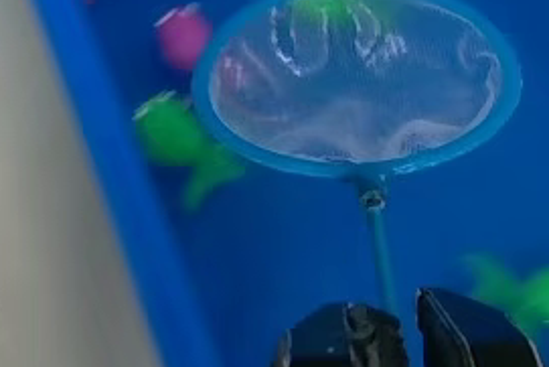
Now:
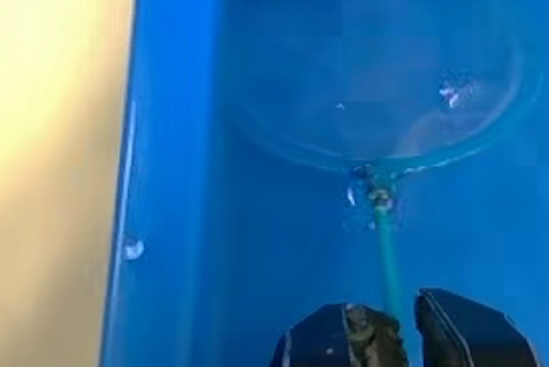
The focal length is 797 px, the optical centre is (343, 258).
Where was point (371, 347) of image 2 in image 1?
on the gripper
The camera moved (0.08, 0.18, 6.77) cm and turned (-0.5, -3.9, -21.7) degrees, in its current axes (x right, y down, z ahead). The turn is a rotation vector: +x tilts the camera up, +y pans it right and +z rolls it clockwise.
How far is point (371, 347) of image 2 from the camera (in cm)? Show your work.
Match in image 1: it moves with the camera, so can't triangulate
Estimated depth ≈ 7.7 cm
